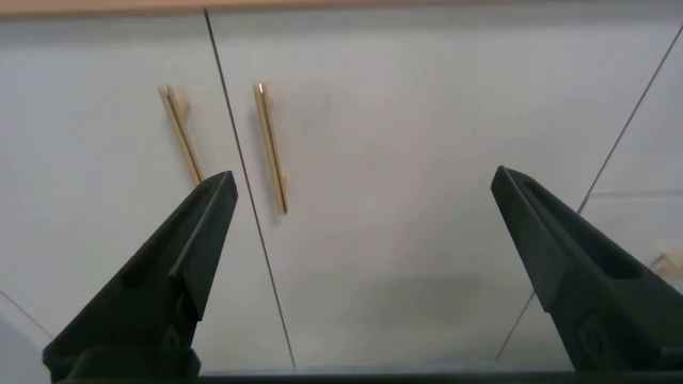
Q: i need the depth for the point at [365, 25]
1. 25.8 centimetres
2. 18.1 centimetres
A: 1
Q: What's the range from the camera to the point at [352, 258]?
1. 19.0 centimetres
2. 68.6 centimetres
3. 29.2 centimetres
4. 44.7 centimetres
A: 4
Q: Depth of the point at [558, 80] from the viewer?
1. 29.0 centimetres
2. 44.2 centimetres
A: 1
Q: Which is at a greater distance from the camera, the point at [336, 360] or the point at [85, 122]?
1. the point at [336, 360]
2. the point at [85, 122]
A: 1
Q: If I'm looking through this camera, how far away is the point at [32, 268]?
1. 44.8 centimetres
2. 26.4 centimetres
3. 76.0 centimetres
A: 1
